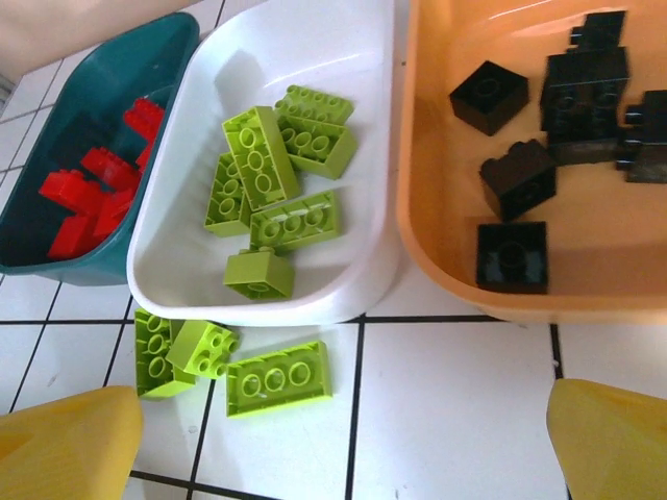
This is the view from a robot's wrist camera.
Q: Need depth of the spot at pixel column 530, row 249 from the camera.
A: Roughly 7.6 inches from the viewpoint.
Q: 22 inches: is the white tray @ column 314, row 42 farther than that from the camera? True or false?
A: false
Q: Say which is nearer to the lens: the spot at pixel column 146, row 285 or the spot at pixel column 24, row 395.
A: The spot at pixel column 146, row 285, I think.
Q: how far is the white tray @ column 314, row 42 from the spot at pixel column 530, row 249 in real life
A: It's about 9.3 inches.
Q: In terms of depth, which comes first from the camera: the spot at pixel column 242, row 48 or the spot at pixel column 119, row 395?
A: The spot at pixel column 119, row 395.
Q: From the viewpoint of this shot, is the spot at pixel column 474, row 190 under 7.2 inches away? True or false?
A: false
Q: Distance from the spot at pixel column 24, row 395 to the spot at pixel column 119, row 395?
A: I get 13.3 inches.
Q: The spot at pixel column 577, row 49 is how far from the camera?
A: About 8.5 inches.
